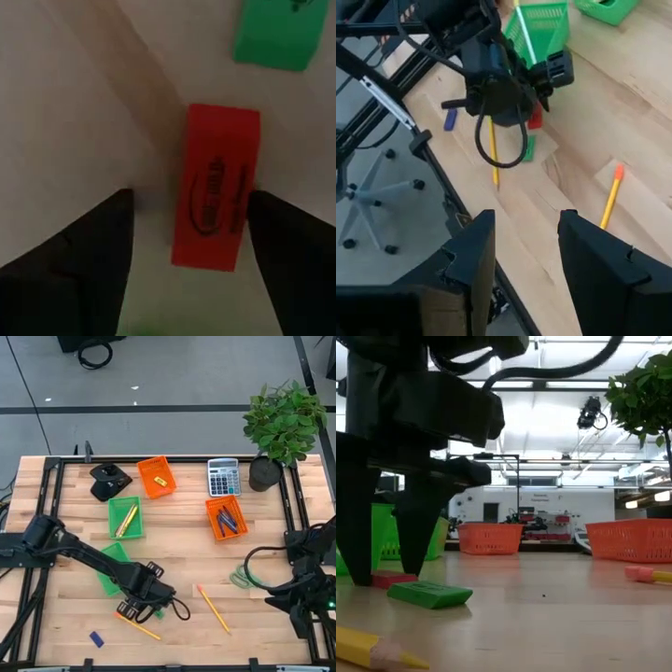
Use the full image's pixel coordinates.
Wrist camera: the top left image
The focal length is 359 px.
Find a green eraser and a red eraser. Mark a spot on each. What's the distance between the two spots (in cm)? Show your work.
Green eraser: pixel (283, 6), depth ≈ 8.7 cm
Red eraser: pixel (218, 204), depth ≈ 10.0 cm
Offset in the image plane ≈ 5.2 cm
Depth offset = 10.0 - 8.7 = 1.3 cm
Total distance = √(offset in the image plane² + depth offset²) = √(5.2² + 1.3²) = 5.4 cm
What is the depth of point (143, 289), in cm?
11.8
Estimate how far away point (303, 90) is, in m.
0.098
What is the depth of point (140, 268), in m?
0.116
